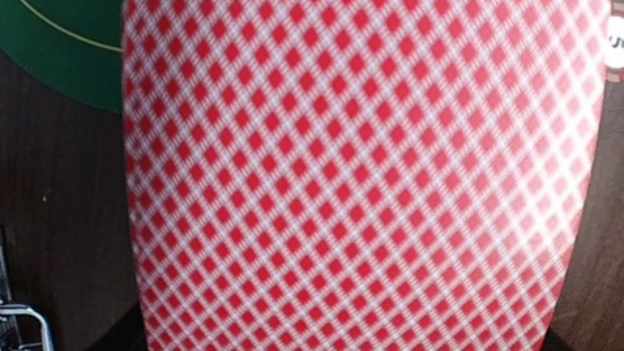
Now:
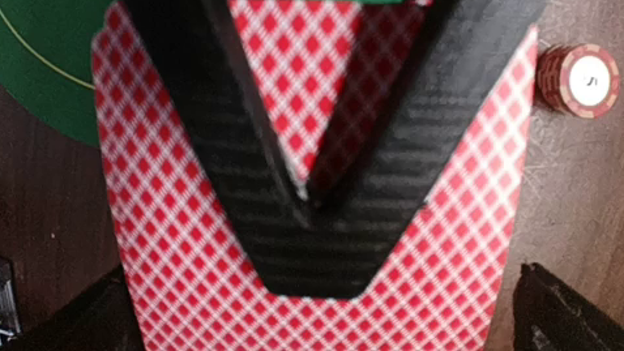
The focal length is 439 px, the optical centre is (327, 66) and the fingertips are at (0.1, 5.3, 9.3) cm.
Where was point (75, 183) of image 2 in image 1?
[67, 143]
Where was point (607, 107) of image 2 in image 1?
out of view
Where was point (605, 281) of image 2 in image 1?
[623, 262]
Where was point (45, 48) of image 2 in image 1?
[42, 4]
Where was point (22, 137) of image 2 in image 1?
[16, 97]
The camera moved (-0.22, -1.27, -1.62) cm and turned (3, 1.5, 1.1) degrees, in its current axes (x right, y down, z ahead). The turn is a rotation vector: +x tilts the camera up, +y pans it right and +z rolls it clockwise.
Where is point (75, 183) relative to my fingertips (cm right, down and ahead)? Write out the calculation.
In image 1: (67, 143)
Lens distortion: too large to triangulate
Estimated depth ≈ 24.8 cm
Right of the camera ≈ -16.5 cm
Down from the camera ≈ 7.6 cm
From the fingertips = (right, down, depth) - fingertips = (-16.5, 7.6, 24.8) - (0.1, 5.3, 9.3) = (-16.6, 2.3, 15.5) cm
If I closed now, would that point be between the fingertips? no
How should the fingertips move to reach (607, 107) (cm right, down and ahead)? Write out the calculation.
In image 1: out of view, so can't triangulate
Estimated depth ≈ 20.5 cm
Right of the camera ≈ 15.2 cm
Down from the camera ≈ 2.2 cm
From the fingertips = (right, down, depth) - fingertips = (15.2, 2.2, 20.5) - (0.1, 5.3, 9.3) = (15.1, -3.1, 11.2) cm
If I closed now, would that point be between the fingertips? no
